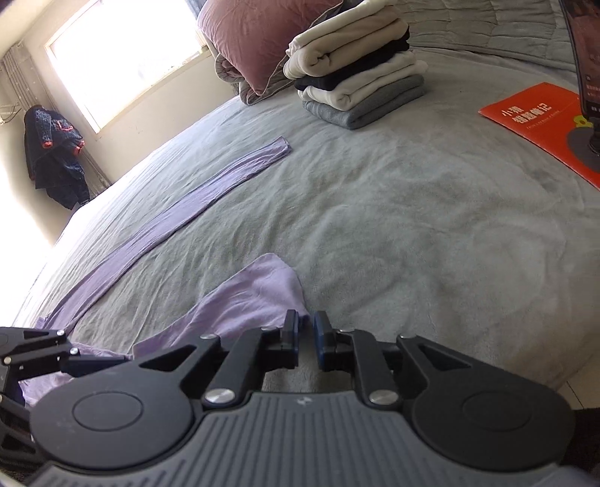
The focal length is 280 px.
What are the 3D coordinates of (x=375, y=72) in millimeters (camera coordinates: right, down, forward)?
(108, -262, 346)

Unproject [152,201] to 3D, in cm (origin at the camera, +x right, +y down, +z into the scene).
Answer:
(-36.8, -11.8, 61.2)

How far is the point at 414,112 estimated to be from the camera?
1.092ft

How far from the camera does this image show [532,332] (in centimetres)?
10.6

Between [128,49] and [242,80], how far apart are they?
211.4 centimetres

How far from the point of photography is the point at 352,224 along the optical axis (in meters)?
0.225

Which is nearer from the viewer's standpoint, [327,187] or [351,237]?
[351,237]

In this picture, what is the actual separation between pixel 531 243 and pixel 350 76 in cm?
33.5

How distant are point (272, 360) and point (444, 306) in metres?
0.102

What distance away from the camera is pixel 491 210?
168mm

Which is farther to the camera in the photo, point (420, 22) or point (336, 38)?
point (420, 22)

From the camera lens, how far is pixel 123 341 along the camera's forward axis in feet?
0.856

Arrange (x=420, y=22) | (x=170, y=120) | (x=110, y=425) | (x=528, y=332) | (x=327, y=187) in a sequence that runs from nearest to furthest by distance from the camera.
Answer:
(x=110, y=425) < (x=528, y=332) < (x=327, y=187) < (x=420, y=22) < (x=170, y=120)

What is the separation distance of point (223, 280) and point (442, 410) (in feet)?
0.749

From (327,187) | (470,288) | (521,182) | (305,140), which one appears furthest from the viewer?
(305,140)

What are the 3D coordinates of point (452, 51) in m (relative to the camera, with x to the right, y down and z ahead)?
(0.326, -0.430, 0.426)

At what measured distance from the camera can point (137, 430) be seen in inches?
1.59

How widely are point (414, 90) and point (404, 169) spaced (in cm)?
22.6

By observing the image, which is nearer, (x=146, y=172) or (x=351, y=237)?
(x=351, y=237)

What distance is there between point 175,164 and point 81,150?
232.2 centimetres

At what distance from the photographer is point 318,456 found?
0.041 m

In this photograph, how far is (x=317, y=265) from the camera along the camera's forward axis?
0.210 m

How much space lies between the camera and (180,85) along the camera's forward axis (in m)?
2.096
